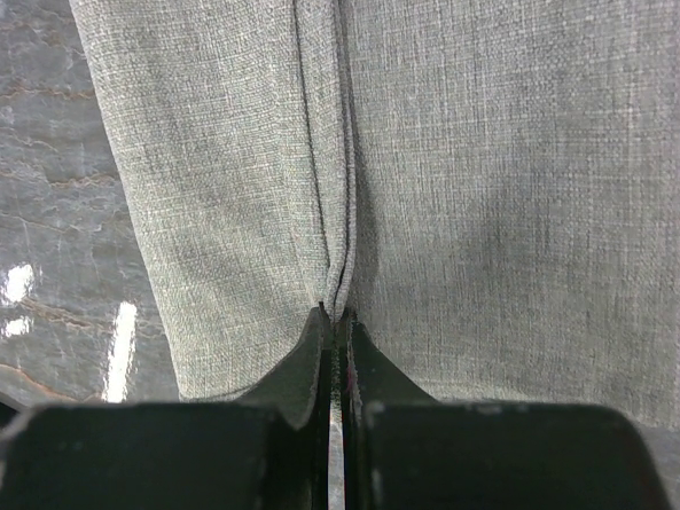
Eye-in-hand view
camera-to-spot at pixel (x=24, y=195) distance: 0.184 m
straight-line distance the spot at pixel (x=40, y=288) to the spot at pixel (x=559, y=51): 0.215 m
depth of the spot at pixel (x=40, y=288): 0.196 m
